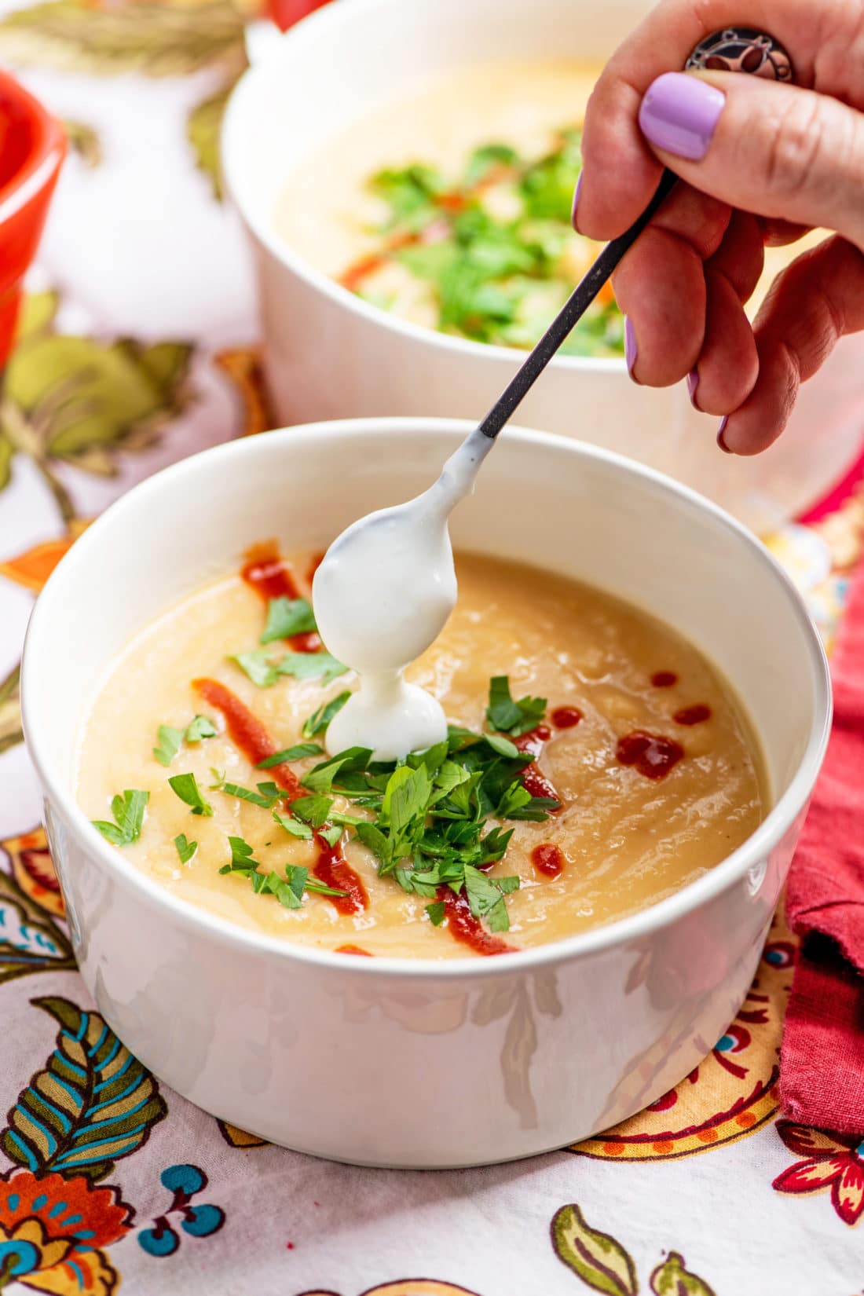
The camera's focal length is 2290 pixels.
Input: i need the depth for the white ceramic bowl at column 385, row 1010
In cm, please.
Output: 37.1
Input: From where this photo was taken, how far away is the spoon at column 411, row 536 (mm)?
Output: 423
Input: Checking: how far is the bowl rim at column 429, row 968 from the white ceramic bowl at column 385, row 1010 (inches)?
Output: 0.5
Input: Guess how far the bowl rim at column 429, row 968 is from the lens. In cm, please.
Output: 36.5
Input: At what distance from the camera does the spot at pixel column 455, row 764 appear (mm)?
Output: 436
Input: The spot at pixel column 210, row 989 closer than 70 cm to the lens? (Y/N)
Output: Y
